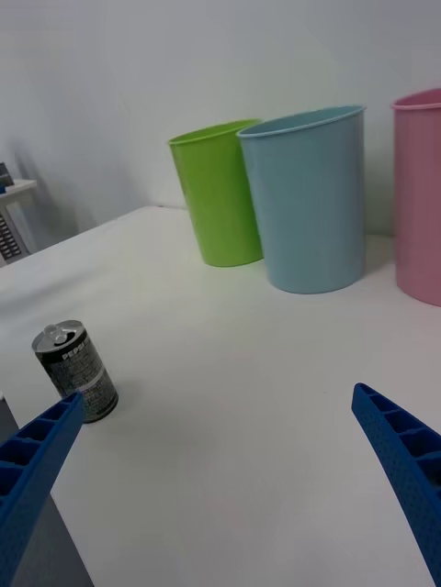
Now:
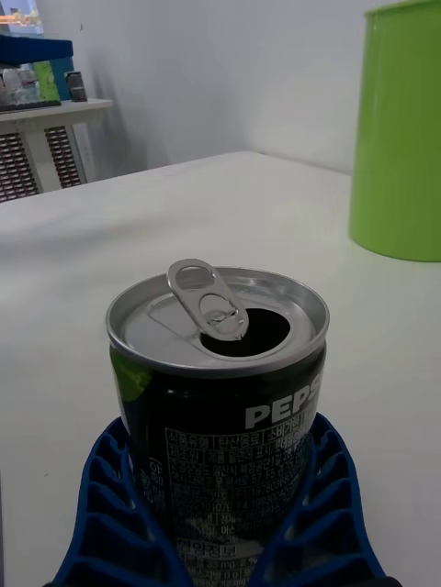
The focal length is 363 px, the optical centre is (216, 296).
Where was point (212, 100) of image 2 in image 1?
[116, 172]
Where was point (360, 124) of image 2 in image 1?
[183, 195]
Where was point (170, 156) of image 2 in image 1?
[95, 217]
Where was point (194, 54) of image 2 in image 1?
[94, 140]
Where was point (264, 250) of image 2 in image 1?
[149, 279]
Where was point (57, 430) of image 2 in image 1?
[36, 390]
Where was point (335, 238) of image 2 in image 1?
[194, 261]
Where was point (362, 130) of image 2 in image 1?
[185, 199]
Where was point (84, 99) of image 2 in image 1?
[12, 183]
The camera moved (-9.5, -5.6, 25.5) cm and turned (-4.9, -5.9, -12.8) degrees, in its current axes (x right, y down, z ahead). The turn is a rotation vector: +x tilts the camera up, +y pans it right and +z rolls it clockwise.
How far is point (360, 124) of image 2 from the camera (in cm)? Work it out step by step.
Match in image 1: (183, 195)
Lens distortion: small
Corrected for the turn = (183, 195) rotated by (4.9, 5.9, 12.8) degrees = (247, 160)
Disparity in x = 247 − 360 = -113 px
Pixels from centre = 247 − 216 = 31 px
Depth = (focal length × move right − pixels from centre × move ahead) / disparity = (363 × (-9.5) − 31 × 25.5) / (-113) = (-3448.5 − 790.5) / (-113) = -4239 / (-113) = 37.5 cm
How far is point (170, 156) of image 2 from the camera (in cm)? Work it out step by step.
Match in image 1: (95, 217)
Lens distortion: small
Corrected for the turn = (95, 217) rotated by (4.9, 5.9, 12.8) degrees = (156, 166)
Disparity in x = 156 − 170 = -14 px
Pixels from centre = 156 − 216 = -60 px
Depth = (focal length × move right − pixels from centre × move ahead) / disparity = (363 × (-9.5) − (-60) × 25.5) / (-14) = (-3448.5 − (-1530)) / (-14) = -1918.5 / (-14) = 137.0 cm
